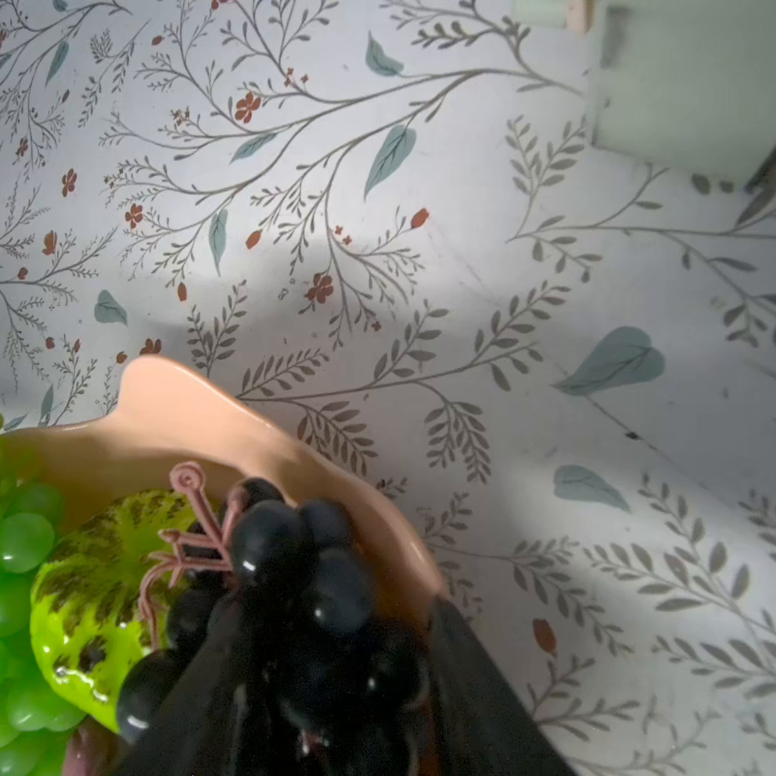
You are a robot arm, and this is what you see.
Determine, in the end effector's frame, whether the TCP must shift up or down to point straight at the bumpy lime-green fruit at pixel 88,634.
Down.
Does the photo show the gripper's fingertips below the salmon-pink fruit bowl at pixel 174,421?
Yes.
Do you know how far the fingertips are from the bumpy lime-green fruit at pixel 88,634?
8.8 cm.
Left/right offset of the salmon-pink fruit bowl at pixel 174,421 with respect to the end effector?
6.3 cm left.
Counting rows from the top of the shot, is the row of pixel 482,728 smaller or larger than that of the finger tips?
Larger.
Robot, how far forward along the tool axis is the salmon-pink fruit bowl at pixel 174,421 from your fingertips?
7.2 cm.
